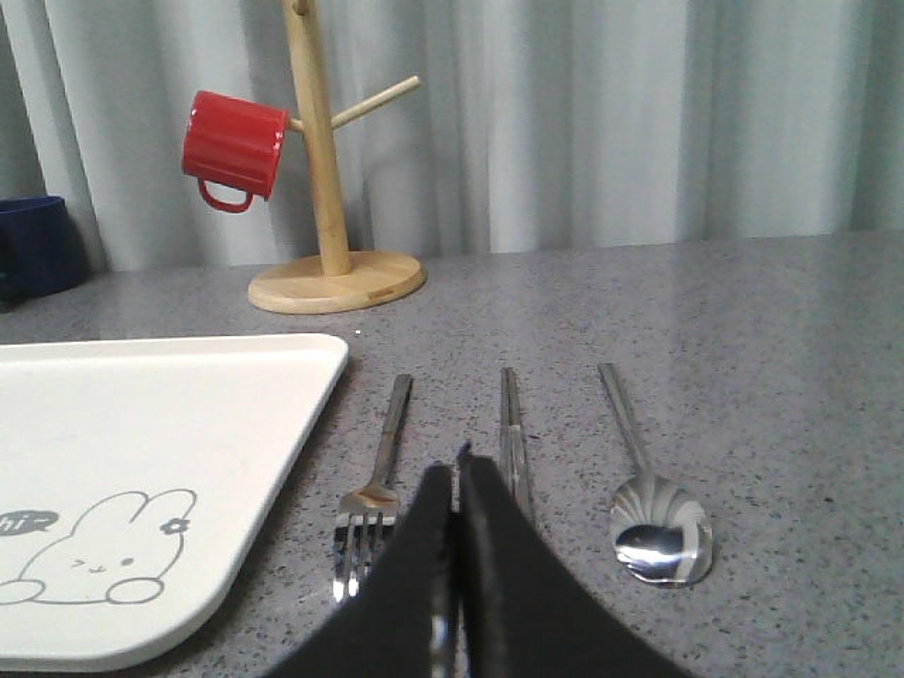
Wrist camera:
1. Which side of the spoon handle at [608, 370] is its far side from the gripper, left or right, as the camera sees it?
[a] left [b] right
[b] right
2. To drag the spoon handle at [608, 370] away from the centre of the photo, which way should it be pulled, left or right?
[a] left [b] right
[b] right
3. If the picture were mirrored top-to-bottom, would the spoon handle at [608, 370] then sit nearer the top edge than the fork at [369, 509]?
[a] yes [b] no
[b] no
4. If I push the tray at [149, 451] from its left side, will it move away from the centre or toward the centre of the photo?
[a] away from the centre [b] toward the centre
[b] toward the centre
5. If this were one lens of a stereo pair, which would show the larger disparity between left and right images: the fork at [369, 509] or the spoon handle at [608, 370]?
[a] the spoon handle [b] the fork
[b] the fork
